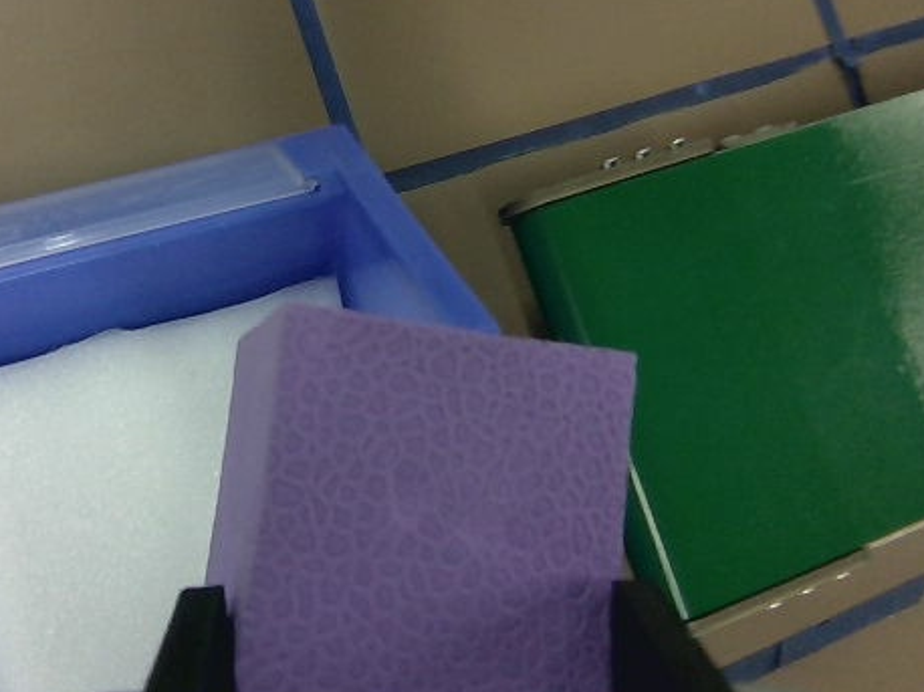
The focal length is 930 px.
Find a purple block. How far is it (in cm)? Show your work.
Pixel: (430, 517)
Endpoints: (219, 507), (624, 526)
Size in the image = sqrt((624 - 219)^2 + (526 - 507)^2) = 405 px
Real size: about 6.6 cm
Distance = focal length * real size / size in the image = 930 * 6.6 / 405 = 15.2 cm
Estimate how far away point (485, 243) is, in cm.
40.0
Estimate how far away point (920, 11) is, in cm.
45.6
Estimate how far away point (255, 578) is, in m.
0.135
